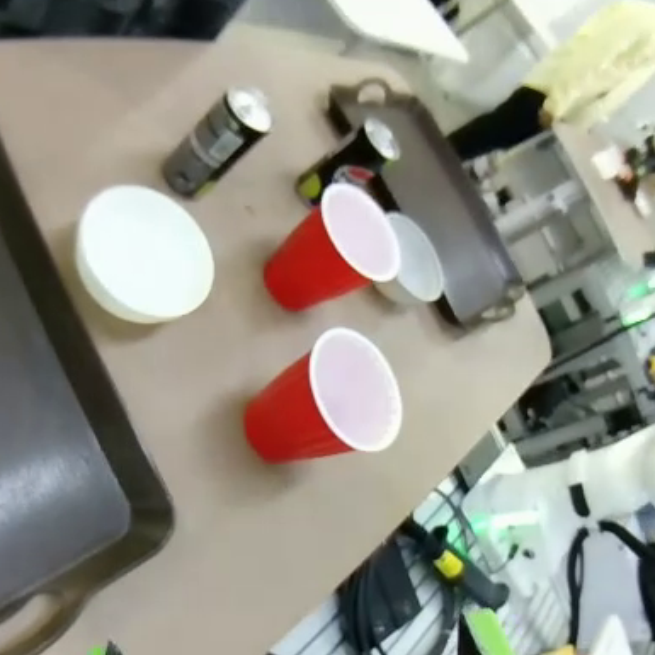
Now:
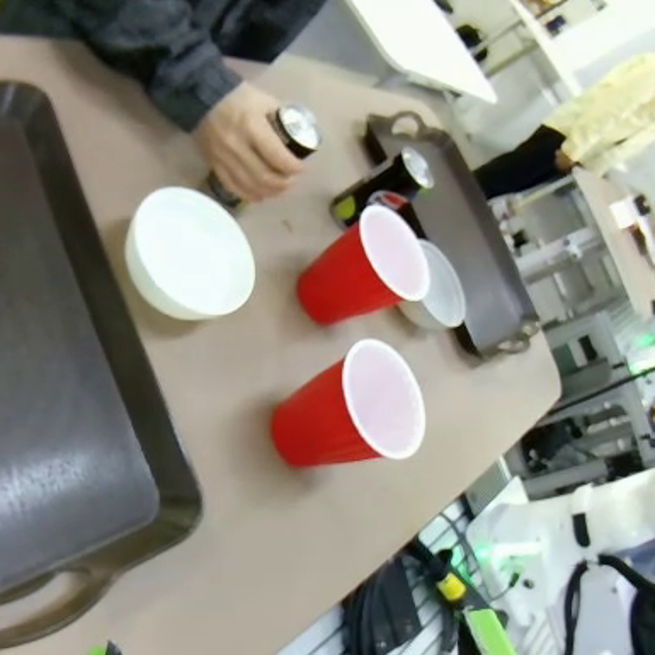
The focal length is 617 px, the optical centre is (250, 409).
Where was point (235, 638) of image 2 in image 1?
[220, 644]
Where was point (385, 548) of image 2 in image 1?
[373, 536]
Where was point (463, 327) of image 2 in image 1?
[443, 299]
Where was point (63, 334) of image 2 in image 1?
[19, 351]
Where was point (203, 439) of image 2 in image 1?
[173, 444]
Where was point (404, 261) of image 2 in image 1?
[371, 240]
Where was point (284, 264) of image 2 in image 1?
[249, 251]
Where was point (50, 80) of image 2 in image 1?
out of view
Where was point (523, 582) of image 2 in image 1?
[523, 552]
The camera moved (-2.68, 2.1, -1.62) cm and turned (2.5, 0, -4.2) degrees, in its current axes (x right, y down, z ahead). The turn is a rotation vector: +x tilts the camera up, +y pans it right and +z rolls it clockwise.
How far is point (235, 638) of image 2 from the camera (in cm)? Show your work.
Same point in image 1: (220, 644)
Lens distortion: too large to triangulate
Estimated depth ≈ 49.4 cm
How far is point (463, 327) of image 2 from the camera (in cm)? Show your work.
Same point in image 1: (443, 299)
Lens distortion: too large to triangulate
Estimated depth ≈ 85.1 cm
